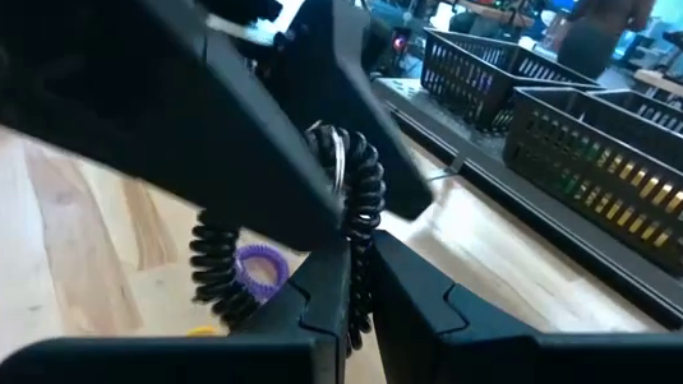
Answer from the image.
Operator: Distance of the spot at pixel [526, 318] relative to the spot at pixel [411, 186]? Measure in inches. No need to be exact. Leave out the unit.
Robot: 13
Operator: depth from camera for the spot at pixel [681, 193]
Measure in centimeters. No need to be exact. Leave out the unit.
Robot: 23
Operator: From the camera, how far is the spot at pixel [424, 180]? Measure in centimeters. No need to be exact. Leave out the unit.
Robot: 12
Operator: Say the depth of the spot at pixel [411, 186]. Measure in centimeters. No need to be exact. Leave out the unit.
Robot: 12
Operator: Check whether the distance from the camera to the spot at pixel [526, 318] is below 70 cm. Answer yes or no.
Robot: yes
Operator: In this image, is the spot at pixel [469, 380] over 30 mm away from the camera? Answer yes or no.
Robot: yes
